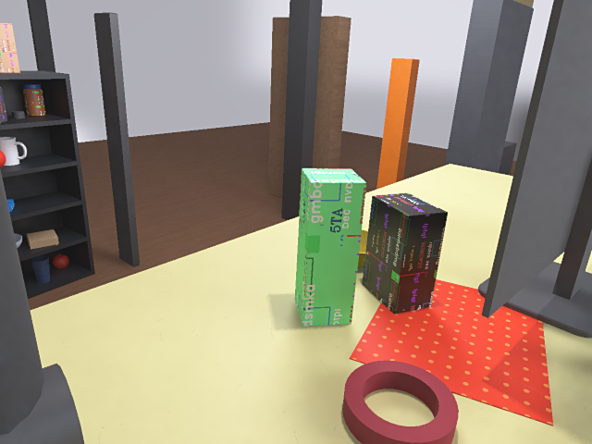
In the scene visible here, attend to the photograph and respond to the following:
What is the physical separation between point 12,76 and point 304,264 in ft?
4.79

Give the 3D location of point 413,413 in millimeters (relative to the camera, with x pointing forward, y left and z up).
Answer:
(455, -122, -199)

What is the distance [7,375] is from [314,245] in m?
0.36

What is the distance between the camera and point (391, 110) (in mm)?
2313

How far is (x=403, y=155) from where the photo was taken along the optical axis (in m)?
2.38

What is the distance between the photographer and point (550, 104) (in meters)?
0.42

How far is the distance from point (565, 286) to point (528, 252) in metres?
0.21

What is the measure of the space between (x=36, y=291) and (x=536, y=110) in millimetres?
1884

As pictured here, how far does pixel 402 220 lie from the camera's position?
0.58 m

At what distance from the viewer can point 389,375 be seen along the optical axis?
18.87 inches

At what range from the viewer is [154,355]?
0.52 meters

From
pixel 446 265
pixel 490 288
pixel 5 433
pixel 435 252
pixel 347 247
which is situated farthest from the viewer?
pixel 446 265

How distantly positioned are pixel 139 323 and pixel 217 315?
0.10 meters

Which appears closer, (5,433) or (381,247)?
(5,433)

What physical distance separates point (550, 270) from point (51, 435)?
777 millimetres

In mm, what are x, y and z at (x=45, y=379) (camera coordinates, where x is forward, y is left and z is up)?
(280, 160, -101)

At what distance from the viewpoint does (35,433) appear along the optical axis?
259 millimetres

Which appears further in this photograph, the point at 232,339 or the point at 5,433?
the point at 232,339

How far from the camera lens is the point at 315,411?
1.479 ft

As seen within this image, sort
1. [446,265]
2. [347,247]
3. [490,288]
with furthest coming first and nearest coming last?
[446,265] → [347,247] → [490,288]

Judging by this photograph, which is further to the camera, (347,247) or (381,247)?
(381,247)

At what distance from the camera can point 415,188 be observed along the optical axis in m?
1.26

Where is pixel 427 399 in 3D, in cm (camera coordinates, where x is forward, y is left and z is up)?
(46.3, -13.9, -18.7)
